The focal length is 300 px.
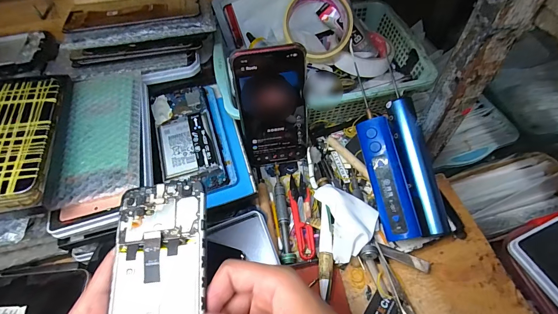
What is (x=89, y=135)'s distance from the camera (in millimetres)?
331

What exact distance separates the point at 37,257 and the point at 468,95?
0.467m

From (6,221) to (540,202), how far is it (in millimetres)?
644

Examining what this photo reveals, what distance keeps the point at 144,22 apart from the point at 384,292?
0.395 m

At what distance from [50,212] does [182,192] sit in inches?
6.02

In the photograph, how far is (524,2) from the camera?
20.9 centimetres

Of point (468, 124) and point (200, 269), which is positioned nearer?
point (200, 269)

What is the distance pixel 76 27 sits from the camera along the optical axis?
348 mm

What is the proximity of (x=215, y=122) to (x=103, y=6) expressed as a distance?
0.208 meters

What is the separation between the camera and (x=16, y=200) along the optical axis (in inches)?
10.53

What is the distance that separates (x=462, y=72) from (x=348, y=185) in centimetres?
17.1

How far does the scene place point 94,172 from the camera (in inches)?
12.09

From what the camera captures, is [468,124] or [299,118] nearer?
[299,118]

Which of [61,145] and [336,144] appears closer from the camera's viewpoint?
[61,145]

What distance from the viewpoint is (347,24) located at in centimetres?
39.6

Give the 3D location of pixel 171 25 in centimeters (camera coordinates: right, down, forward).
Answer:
(-12.7, -15.4, 35.5)

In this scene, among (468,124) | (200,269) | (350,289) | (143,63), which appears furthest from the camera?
(468,124)

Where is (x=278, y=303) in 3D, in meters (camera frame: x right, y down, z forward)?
(0.000, 0.103, 0.212)

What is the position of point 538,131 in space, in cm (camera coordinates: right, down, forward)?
(45.1, -4.4, 52.5)

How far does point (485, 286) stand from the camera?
11.98 inches

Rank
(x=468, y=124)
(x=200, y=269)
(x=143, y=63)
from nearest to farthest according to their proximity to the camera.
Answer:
(x=200, y=269) < (x=143, y=63) < (x=468, y=124)

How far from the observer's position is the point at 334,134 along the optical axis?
0.417 m

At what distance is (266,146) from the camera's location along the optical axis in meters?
0.375
